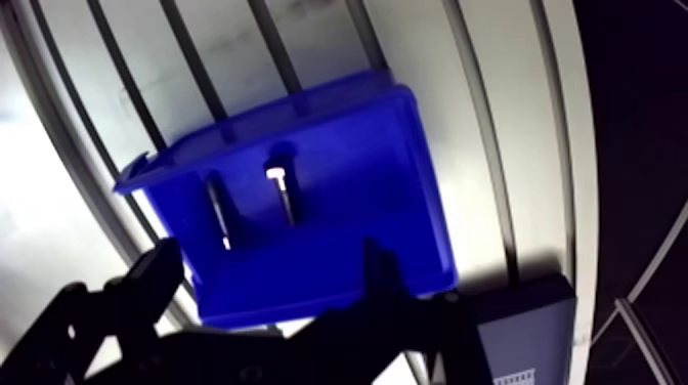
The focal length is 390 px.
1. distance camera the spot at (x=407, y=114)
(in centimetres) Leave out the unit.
14.6
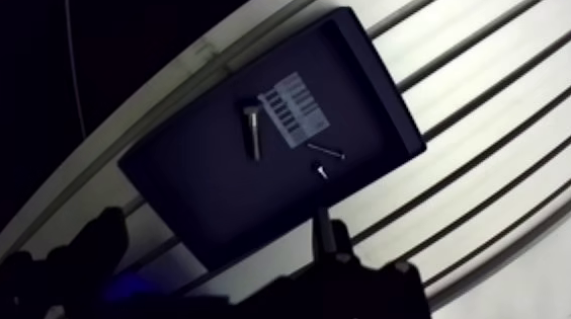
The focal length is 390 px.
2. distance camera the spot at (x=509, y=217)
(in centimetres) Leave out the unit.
35.1
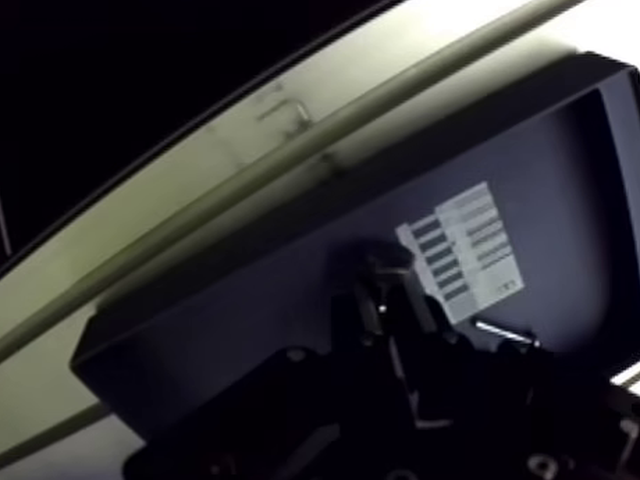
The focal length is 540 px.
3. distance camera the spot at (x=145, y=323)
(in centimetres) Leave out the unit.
15.8
